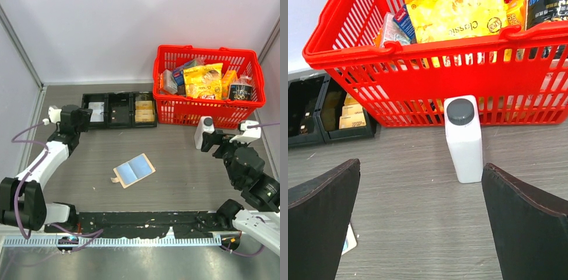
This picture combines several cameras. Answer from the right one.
2.2 centimetres: is the white bottle @ (463, 140) wider than that? Return a boolean.
True
